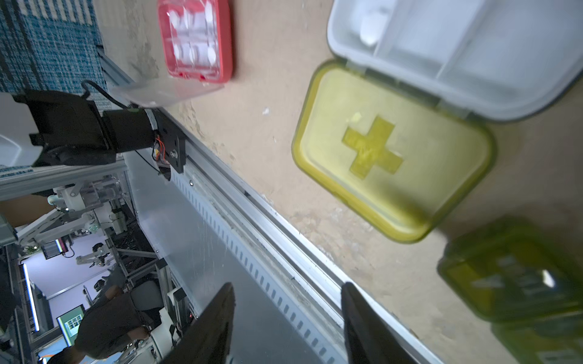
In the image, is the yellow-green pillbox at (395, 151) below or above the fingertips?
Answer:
above
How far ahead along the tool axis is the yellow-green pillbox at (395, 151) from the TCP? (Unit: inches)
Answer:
2.0 in
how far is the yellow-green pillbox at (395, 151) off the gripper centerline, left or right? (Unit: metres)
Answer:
0.061 m to the right
